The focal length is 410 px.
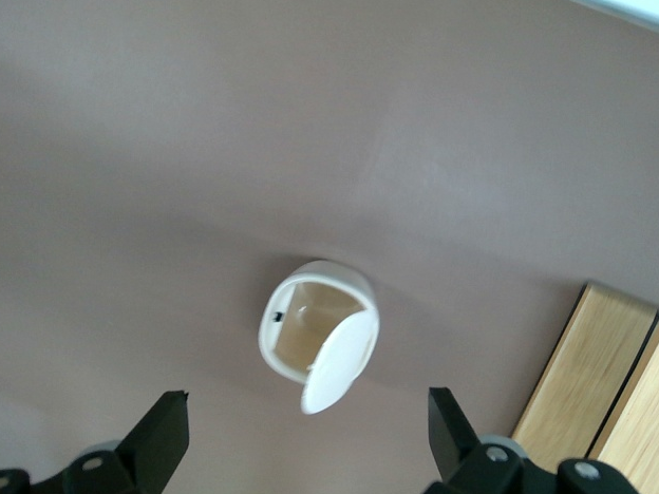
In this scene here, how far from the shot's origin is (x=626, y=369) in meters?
0.544

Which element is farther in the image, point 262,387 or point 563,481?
point 262,387

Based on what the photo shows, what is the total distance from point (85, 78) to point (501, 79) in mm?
591

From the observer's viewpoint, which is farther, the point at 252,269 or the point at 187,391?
the point at 187,391

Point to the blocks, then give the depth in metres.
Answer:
[597, 383], 0.552 metres

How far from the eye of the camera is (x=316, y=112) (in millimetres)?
568

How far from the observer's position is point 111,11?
580 mm

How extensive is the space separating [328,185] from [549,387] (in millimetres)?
423

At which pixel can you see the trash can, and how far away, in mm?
(313, 319), 609 mm

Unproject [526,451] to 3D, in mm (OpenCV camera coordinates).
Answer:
(285, 296, 579)

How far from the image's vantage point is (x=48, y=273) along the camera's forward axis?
2.123 ft

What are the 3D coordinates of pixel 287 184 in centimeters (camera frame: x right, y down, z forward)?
(-6.0, -9.0, 58.6)

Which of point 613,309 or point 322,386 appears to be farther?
point 613,309

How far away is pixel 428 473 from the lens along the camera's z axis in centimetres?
62.4

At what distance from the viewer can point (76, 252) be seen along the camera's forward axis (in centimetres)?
63.7

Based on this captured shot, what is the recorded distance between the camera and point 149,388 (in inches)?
25.81

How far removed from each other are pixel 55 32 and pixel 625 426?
2.893ft

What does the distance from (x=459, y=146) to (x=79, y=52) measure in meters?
0.562

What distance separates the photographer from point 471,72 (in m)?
0.538
